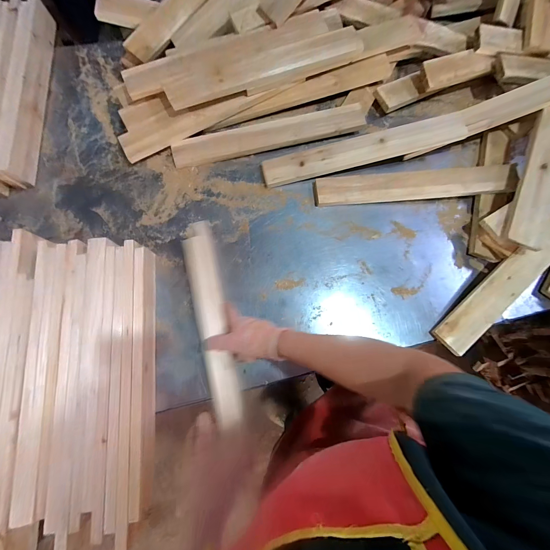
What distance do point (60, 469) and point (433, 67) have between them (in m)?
1.204

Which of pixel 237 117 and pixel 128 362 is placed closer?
pixel 128 362

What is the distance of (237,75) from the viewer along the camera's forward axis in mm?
634

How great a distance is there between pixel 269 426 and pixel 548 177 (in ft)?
4.202

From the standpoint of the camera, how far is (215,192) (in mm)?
656

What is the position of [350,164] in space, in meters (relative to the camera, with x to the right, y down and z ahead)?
(0.191, -0.281, 0.661)

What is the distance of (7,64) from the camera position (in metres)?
0.641

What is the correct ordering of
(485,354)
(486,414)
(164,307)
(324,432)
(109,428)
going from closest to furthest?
(486,414) < (109,428) < (164,307) < (324,432) < (485,354)

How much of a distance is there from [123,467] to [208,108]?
2.577ft

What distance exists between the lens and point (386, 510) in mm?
184

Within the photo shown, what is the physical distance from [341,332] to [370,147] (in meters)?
0.465

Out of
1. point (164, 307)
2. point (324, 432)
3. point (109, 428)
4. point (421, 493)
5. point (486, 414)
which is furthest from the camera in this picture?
point (324, 432)

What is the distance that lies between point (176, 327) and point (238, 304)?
145 mm

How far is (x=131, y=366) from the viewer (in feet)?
1.614

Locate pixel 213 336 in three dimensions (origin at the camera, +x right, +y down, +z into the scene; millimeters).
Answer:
(-117, 116, 495)

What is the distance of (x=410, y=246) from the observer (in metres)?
0.651

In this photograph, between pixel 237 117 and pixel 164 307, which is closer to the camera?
pixel 164 307

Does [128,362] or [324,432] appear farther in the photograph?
[324,432]

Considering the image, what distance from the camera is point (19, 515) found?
1.427ft

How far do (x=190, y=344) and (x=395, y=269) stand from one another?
1.659 feet

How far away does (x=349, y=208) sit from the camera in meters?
0.653

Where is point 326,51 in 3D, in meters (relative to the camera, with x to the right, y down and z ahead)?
(0.127, -0.556, 0.651)

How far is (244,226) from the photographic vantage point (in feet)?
2.084
